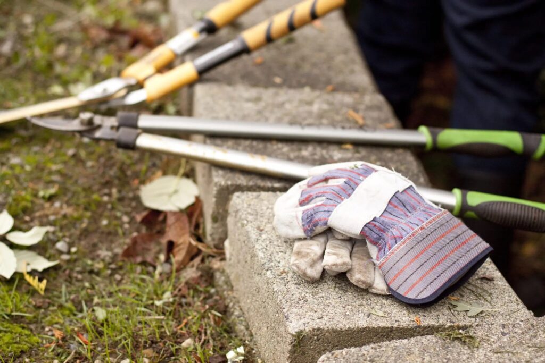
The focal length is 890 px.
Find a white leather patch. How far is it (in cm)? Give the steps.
Position in the image: (366, 201)
Edge pixels: (334, 228), (398, 174)
Size in pixels = √((398 - 334)² + (228 - 174)²) = 84 px
Real size ≈ 9.0 cm
Distance from the camera = focal length × real size / size in pixels = 890 × 9.0 / 84 = 95.4 cm
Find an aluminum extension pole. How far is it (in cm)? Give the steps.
Position in the image: (254, 162)
Edge pixels: (136, 140), (454, 201)
Size in pixels = √((454 - 136)² + (201 - 140)²) = 324 px
Real size ≈ 39.6 cm
Distance from the camera = focal length × real size / size in pixels = 890 × 39.6 / 324 = 108.8 cm
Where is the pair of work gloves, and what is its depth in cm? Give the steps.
Position in the image: (377, 233)
Edge pixels: (277, 201), (477, 268)
Size in pixels = √((477 - 277)² + (268 - 201)²) = 211 px
Real size ≈ 22.1 cm
Distance from the camera = focal length × real size / size in pixels = 890 × 22.1 / 211 = 93.2 cm
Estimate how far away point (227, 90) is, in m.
1.27
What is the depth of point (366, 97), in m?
1.29
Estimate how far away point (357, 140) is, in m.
1.15
